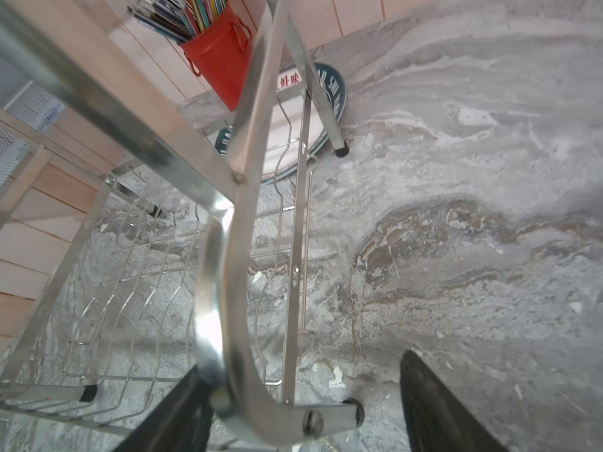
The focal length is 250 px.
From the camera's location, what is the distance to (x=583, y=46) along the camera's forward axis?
0.212 meters

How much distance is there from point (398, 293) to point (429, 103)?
19.2 centimetres

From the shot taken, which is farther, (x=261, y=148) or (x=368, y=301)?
(x=368, y=301)

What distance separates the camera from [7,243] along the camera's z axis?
1.601 ft

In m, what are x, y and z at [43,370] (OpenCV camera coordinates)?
(-0.357, 0.187, 0.362)

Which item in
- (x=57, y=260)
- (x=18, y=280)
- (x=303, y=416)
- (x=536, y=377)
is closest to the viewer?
(x=303, y=416)

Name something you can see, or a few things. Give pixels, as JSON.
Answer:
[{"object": "green-rimmed plate", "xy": [331, 95]}]

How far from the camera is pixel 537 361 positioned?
0.144 m

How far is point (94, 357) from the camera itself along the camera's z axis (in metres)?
0.324

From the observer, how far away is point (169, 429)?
6.1 cm

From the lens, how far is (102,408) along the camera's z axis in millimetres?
281

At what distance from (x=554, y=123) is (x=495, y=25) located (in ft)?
0.481

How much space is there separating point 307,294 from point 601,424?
0.182 metres

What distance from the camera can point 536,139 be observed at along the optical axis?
0.196 metres

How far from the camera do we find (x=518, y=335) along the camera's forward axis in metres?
0.153

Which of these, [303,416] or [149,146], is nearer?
[149,146]

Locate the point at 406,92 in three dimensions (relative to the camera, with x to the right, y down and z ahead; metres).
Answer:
(0.120, -0.142, 0.282)

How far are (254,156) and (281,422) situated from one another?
96 mm
